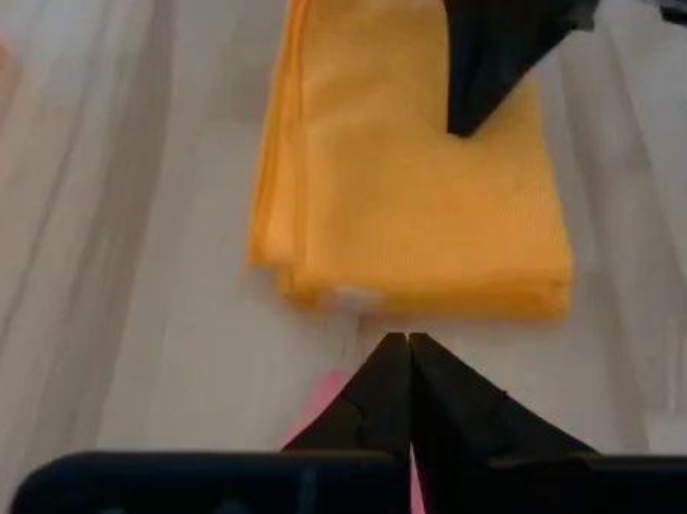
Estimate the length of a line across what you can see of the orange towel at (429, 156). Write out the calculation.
Real size ≈ 14.3 cm
Edge pixels: (264, 148), (548, 162)
Size in the image = √((548 − 264)² + (162 − 148)²) = 284 px
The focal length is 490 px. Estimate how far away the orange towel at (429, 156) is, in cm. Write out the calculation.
Distance from the camera = focal length × real size / size in the image = 490 × 14.3 / 284 = 24.7 cm
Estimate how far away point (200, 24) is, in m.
0.300
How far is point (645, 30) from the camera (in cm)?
36.0
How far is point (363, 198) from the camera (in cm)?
23.1
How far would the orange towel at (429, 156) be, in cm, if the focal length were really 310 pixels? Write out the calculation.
Distance from the camera = focal length × real size / size in the image = 310 × 14.3 / 284 = 15.6 cm
